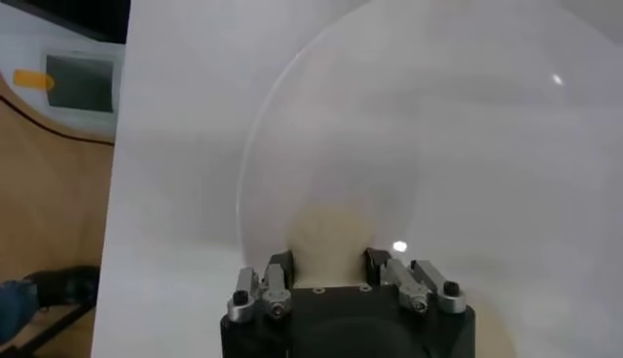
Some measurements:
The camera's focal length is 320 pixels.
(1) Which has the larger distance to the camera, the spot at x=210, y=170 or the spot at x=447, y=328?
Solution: spot at x=210, y=170
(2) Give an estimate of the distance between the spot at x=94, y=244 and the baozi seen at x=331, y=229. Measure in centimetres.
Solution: 102.7
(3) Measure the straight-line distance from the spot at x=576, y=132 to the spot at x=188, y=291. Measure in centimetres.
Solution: 32.4
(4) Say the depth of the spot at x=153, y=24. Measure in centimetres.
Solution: 25.5
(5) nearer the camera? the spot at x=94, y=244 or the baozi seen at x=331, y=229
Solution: baozi seen at x=331, y=229
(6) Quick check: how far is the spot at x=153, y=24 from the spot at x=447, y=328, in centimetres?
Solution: 28.9
